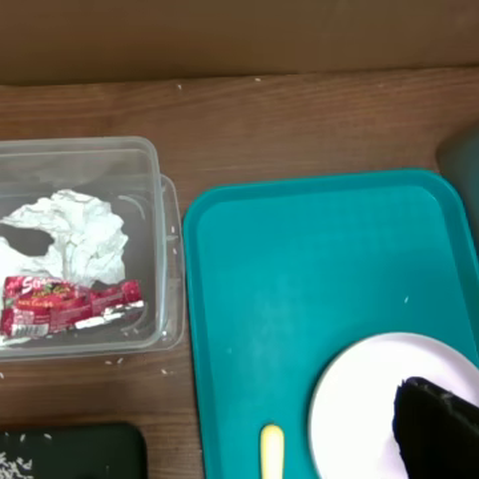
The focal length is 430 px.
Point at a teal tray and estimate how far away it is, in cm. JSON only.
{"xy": [331, 261], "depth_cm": 46.2}
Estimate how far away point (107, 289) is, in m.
0.421
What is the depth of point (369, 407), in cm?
42.3
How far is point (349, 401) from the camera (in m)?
0.423
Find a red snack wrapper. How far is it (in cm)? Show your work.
Location: (51, 305)
Edge pixels: (4, 306), (140, 306)
Span in the image = 140 - 4 = 136 px
Actual span: about 13.0 cm
Distance = focal length * actual span / span in the image = 430 * 13.0 / 136 = 41.1 cm
